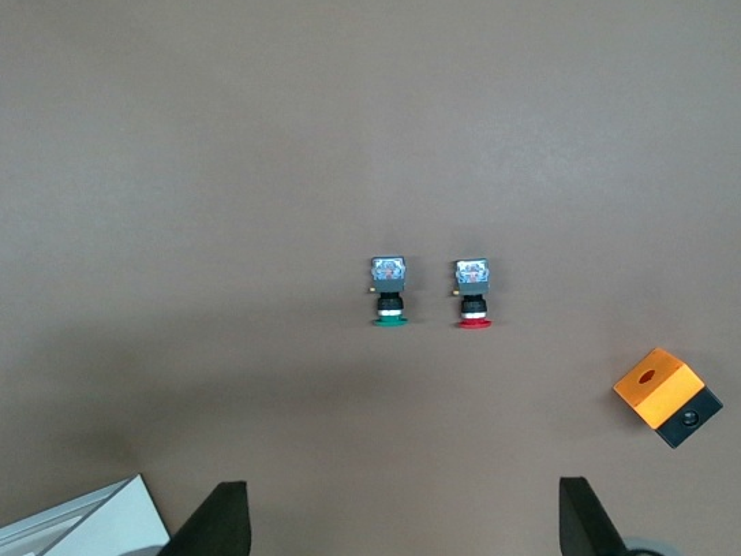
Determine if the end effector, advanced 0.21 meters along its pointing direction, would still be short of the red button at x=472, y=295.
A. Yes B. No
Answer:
A
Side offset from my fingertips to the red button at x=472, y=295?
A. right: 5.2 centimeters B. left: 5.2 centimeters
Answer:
A
